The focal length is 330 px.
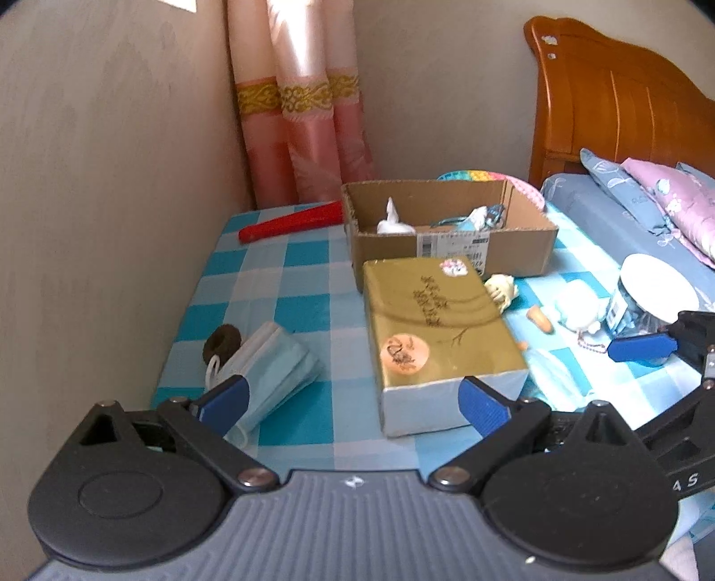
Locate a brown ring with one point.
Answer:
[222,347]

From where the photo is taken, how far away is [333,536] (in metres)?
0.042

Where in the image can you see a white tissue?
[391,221]

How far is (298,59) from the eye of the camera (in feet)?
1.397

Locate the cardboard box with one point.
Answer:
(451,249)

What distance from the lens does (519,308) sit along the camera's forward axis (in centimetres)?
31.3

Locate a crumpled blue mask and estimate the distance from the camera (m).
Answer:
[473, 219], 0.387 m

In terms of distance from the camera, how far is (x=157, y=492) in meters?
0.048

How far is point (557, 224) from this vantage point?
0.456 meters

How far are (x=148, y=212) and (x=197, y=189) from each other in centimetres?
13.4

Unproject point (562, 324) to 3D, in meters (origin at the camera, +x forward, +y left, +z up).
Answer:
(0.289, -0.210, -0.024)

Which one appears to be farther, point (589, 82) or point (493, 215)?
point (589, 82)

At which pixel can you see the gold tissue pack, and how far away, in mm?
[438, 331], 213 mm

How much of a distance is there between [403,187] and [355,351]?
23.1 cm

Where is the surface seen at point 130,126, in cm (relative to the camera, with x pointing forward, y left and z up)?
(22.5, 20.7, 16.1)

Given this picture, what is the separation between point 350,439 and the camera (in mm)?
222

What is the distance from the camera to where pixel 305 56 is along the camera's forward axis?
0.423 meters

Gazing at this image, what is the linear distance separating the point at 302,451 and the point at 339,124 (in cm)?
59.4

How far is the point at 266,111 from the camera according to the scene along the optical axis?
540 millimetres

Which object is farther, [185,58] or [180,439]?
[185,58]

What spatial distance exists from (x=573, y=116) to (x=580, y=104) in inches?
2.71

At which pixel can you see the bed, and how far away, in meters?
(625, 215), 0.734 meters

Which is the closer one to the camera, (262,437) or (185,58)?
(262,437)
